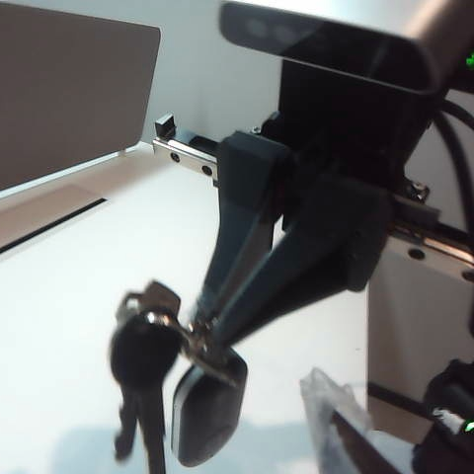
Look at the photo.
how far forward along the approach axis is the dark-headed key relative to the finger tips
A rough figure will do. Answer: 0.04 m
